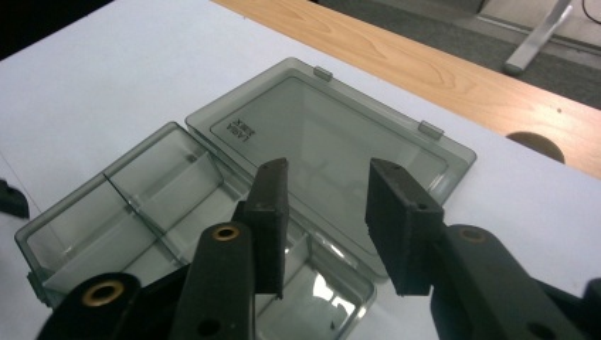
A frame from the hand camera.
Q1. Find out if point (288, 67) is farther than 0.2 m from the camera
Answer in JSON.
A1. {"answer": true}

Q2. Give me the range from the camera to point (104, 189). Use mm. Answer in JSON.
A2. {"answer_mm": 230}

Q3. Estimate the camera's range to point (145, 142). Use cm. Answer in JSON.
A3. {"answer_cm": 23.8}

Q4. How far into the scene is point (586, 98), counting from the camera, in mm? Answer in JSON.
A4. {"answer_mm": 1105}

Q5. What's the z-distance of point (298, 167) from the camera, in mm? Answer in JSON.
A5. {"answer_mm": 260}

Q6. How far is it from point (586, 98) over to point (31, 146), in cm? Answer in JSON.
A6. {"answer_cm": 154.3}

